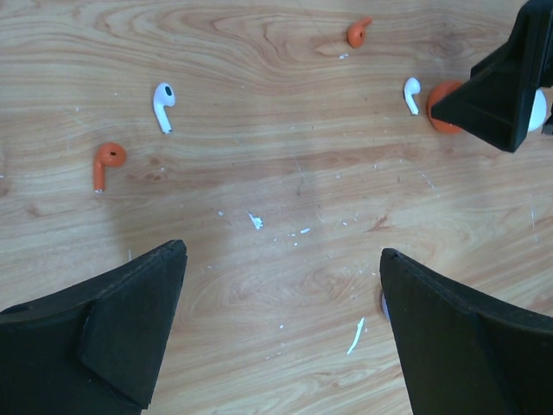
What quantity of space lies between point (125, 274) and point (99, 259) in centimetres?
13.8

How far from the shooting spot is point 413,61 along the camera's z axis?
31.5 cm

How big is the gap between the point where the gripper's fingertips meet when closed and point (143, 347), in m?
0.066

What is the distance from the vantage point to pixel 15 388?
0.200 feet

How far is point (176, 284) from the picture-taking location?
0.460 feet

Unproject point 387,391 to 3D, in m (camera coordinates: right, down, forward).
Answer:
(0.098, 0.168, 0.310)

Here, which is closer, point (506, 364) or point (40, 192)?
point (506, 364)

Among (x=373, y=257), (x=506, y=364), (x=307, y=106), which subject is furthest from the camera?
(x=373, y=257)

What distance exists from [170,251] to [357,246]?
196mm

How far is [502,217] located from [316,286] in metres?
0.235

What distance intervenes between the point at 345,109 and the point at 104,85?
18.4 cm

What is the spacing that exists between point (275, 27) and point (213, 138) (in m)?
0.103

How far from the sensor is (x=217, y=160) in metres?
0.248

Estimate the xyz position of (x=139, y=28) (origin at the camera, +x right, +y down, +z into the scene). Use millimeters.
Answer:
(-97, -124, 226)

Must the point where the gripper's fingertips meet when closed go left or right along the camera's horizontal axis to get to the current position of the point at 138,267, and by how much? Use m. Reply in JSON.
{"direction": "left", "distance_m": 0.046}

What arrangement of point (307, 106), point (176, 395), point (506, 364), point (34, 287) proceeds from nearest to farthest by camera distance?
point (506, 364)
point (34, 287)
point (176, 395)
point (307, 106)

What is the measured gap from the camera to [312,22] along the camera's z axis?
27.5cm

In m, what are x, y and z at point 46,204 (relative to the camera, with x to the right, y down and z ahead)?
(-0.147, -0.004, 0.208)

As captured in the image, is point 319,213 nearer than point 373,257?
Yes

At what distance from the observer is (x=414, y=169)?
1.042 ft

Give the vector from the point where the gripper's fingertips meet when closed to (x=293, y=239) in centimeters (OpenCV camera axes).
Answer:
(1.0, 0.5, 12.3)

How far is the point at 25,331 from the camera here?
59mm

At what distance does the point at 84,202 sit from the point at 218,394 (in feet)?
0.549

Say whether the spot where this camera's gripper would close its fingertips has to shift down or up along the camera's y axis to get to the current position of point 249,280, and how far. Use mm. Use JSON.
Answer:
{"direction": "down", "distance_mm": 35}

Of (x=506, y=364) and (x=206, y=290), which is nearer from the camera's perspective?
(x=506, y=364)

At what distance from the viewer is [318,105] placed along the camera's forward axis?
27.8cm

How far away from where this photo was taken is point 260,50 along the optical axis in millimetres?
259
